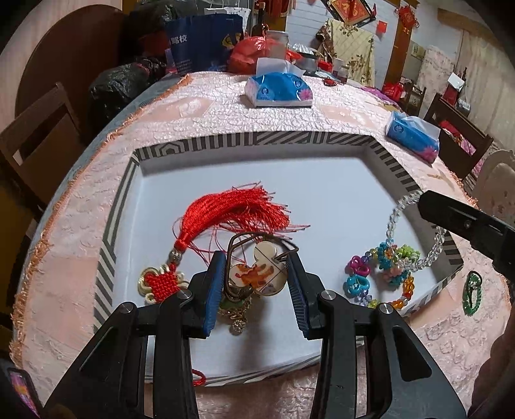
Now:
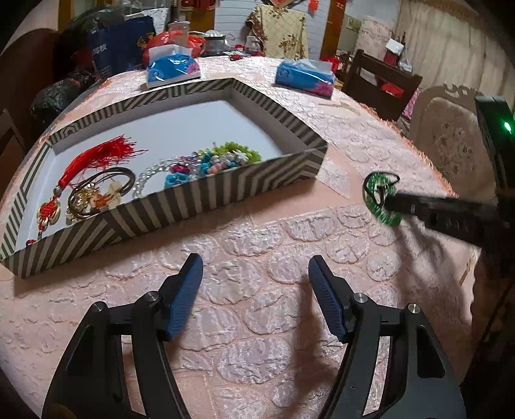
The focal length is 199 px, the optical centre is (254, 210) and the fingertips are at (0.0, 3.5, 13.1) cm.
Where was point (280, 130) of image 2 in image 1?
[422, 224]
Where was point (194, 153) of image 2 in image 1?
[369, 251]
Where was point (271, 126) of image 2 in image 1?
[412, 213]
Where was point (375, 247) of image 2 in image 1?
[460, 339]
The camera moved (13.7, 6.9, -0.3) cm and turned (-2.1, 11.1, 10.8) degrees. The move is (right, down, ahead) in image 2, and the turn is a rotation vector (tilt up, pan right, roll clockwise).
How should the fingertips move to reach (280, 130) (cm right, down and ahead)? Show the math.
In image 1: (422, 224)
Lens distortion: too large to triangulate
Depth by eye ≈ 21.0 cm
Right of the camera ≈ 2.9 cm
Down from the camera ≈ -9.1 cm
From the fingertips = (right, down, depth) - fingertips = (2.9, -9.1, 21.0) - (0.0, 3.5, 13.1) = (2.9, -12.6, 7.9) cm
Between the fingers? no
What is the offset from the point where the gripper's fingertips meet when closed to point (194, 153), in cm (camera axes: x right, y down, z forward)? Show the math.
In image 1: (369, 251)
Lens distortion: too large to triangulate
Depth by eye ≈ 18.0 cm
Right of the camera ≈ -5.8 cm
Down from the camera ≈ -5.5 cm
From the fingertips = (right, down, depth) - fingertips = (-5.8, -5.5, 18.0) - (0.0, 3.5, 13.1) = (-5.8, -9.0, 4.9) cm
Between the fingers? no
